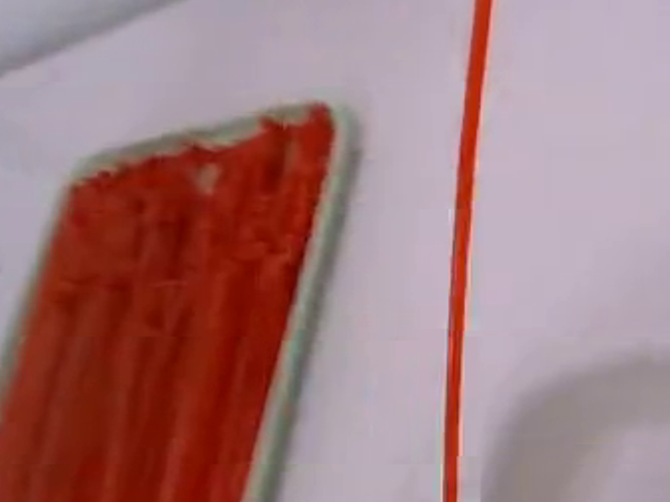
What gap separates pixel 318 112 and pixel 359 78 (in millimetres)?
30

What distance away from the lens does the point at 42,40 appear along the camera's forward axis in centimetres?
74.3

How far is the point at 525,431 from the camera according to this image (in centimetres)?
22.9

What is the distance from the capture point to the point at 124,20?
0.678 m

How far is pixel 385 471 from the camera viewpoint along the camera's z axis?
30.9 cm

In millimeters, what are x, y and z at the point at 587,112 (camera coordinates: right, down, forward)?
(102, -56, 309)

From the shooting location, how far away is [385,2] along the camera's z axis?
435 mm

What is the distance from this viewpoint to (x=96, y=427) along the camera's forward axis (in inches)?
17.50

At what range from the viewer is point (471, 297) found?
31.3cm

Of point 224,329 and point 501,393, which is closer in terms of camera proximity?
point 501,393

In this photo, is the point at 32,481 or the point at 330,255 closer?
the point at 330,255

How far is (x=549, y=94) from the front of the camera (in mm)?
327

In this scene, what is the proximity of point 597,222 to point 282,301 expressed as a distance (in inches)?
6.09

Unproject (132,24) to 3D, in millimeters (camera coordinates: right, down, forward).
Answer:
(-158, -179, 658)

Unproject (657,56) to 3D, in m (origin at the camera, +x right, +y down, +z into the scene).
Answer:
(0.126, -0.077, 0.295)

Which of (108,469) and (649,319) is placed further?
(108,469)

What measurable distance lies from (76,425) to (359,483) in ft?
0.696

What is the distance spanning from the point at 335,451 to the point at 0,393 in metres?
0.303

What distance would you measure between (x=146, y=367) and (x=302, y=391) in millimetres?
112

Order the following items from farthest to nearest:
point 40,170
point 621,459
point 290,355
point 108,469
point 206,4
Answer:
point 40,170 > point 206,4 > point 108,469 > point 290,355 > point 621,459

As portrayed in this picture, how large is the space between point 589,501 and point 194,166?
12.72 inches

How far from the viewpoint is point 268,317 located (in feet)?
1.232

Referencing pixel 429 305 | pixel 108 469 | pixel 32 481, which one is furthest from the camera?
pixel 32 481
